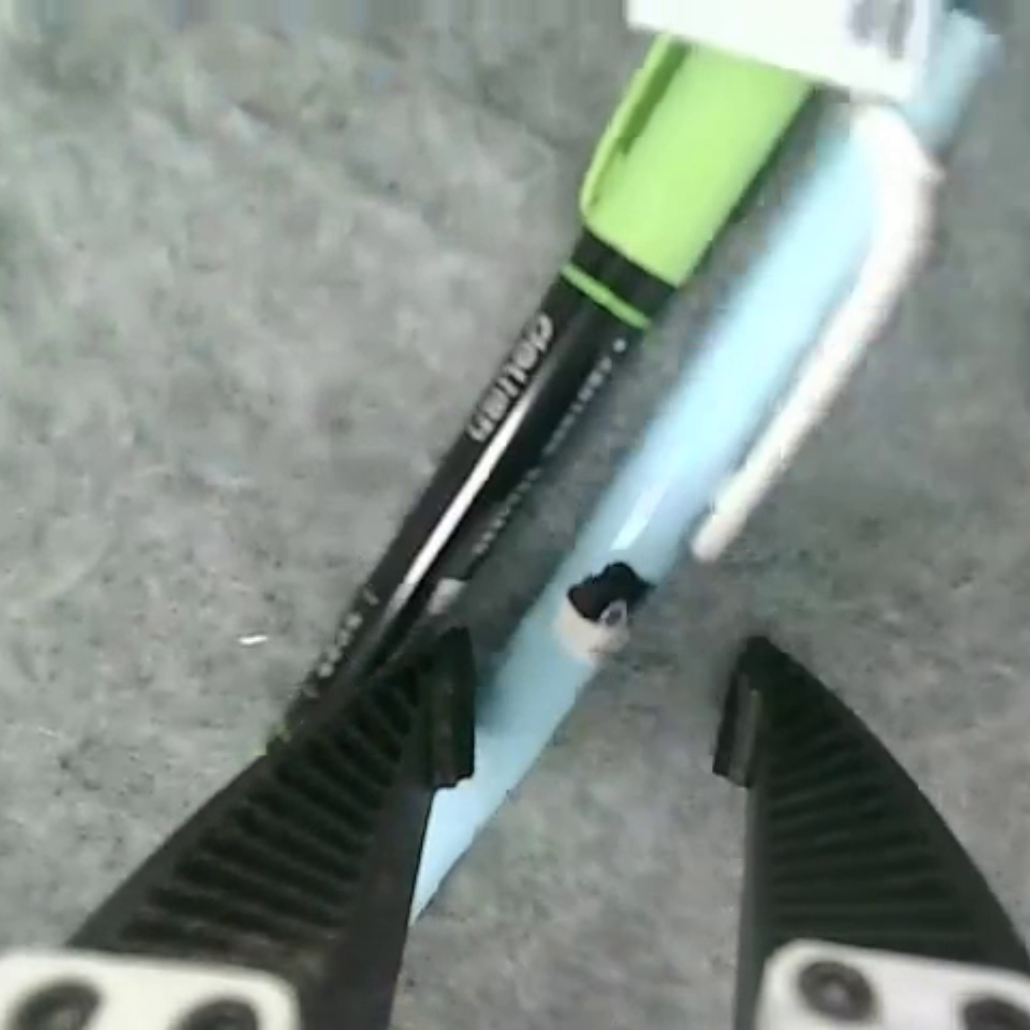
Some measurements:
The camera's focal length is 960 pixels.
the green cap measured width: 15 mm
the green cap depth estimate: 93 mm
